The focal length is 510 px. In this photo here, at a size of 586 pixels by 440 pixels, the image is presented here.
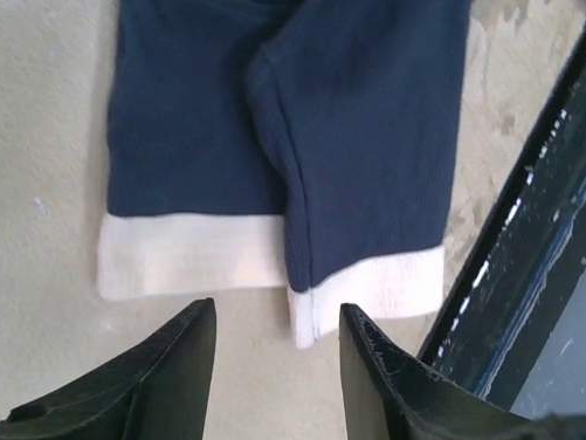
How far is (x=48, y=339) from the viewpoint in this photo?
20.0cm

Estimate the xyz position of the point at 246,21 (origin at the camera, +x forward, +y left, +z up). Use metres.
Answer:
(0.191, 0.018, 0.074)

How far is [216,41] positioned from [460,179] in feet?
0.563

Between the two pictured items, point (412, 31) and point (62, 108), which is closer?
point (62, 108)

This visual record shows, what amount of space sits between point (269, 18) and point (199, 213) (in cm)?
8.2

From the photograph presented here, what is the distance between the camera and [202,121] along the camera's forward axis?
7.57 inches

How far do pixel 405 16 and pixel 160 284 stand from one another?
0.160 metres

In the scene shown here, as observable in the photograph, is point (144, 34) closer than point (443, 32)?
Yes

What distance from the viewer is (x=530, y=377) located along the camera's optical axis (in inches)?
15.32

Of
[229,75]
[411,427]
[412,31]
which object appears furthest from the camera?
[412,31]

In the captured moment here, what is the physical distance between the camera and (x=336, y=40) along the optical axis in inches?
8.25

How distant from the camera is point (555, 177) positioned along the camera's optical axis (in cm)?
33.6

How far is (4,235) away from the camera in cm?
18.1

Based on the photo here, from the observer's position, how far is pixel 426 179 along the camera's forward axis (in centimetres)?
25.2

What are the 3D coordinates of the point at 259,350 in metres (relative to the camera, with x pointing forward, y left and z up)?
(0.255, 0.017, -0.066)

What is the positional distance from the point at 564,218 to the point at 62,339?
1.071 feet

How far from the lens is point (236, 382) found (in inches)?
9.99

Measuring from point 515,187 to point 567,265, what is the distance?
9.2 cm

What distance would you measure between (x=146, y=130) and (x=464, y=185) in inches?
7.66

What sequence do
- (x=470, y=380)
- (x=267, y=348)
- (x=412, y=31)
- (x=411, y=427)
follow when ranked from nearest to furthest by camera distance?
(x=411, y=427)
(x=412, y=31)
(x=267, y=348)
(x=470, y=380)

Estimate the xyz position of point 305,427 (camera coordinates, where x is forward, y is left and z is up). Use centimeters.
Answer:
(28.9, -0.7, -12.0)

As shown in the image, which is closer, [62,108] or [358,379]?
[358,379]

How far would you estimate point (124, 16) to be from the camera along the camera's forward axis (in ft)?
0.565
